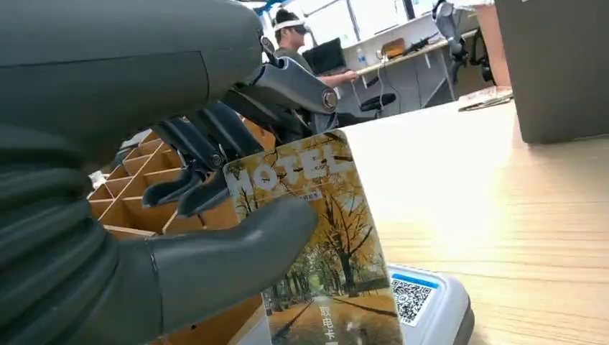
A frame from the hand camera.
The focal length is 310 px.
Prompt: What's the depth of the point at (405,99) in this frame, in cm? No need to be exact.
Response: Depth: 253 centimetres.

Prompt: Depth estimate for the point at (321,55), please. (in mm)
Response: Somewhere near 2742 millimetres.

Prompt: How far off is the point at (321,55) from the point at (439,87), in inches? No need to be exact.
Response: Just about 41 inches.

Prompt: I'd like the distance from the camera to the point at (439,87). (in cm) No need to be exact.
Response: 232 centimetres from the camera.

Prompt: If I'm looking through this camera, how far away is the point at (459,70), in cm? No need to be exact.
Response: 218 centimetres from the camera.

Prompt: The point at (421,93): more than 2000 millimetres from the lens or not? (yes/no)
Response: yes

